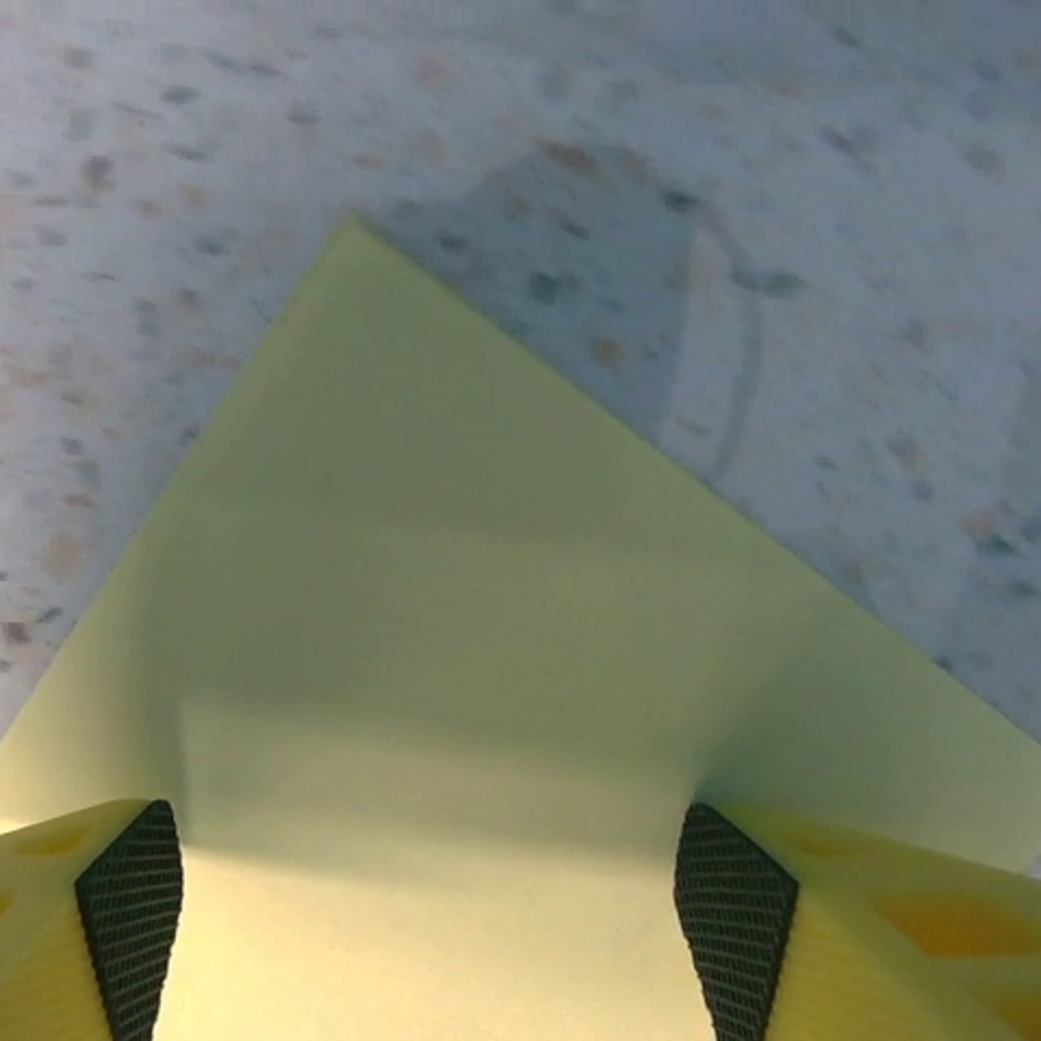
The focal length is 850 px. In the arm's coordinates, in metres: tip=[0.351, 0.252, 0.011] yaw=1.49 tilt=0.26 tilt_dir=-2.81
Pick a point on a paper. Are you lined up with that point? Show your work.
Paper: at (432, 645)
Going straight down, the gripper lands at: (434, 829)
Offset right in the picture ≈ 0.000 m
Offset up in the picture ≈ 0.022 m
Picture right, in the arm's axes = (cos(yaw), sin(yaw)) = (cos(1.49), sin(1.49)) = (0.081, 0.997)
Picture up, in the arm's axes = (-sin(yaw), cos(yaw)) = (-0.997, 0.081)
Move = offset right · picture right + offset up · picture up = 0.000 · (0.081, 0.997) + 0.022 · (-0.997, 0.081) = (-0.022, 0.002) m
New position = tip + move = (0.351, 0.252) + (-0.022, 0.002) = (0.329, 0.254) m
Length of the move = √((-0.022)² + 0.002²) = 0.022 m
Lined up (within 0.02 m)? 0.022 ≥ 0.02, so no
